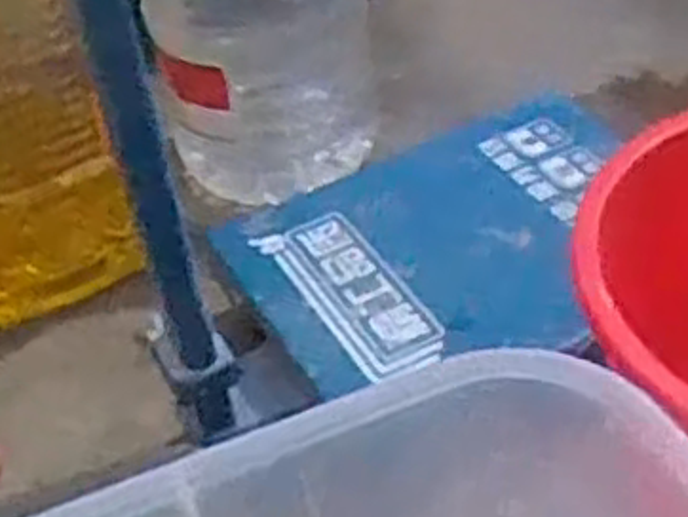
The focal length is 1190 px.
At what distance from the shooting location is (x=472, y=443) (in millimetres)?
534

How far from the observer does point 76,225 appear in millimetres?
1144

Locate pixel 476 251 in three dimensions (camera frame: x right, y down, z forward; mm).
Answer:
(117, -6, 1055)

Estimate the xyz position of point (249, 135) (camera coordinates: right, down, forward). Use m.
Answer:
(-0.097, -0.126, 1.218)

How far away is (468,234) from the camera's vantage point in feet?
3.526

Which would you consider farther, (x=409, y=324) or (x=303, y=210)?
(x=303, y=210)

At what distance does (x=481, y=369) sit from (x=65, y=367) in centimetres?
63.3

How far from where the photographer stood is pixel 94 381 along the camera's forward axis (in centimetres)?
107.0

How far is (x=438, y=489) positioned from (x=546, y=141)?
0.667 meters

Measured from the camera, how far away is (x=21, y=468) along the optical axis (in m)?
1.010

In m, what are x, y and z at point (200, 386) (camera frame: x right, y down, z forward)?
(-0.114, 0.101, 0.953)

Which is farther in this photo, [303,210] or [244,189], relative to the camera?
[244,189]

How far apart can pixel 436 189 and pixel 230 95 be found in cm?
23.7

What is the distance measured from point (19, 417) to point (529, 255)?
1.506 feet

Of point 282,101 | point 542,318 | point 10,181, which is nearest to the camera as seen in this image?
point 542,318

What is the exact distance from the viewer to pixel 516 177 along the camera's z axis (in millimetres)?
1129

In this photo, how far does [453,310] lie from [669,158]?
0.828ft

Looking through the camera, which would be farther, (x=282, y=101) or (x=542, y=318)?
(x=282, y=101)

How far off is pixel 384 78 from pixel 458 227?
0.372m

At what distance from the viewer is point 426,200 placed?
1.106 metres

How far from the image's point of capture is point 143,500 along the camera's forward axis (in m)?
0.497

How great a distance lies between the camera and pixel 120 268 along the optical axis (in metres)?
1.187

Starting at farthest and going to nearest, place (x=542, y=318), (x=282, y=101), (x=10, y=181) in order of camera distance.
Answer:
(x=282, y=101), (x=10, y=181), (x=542, y=318)
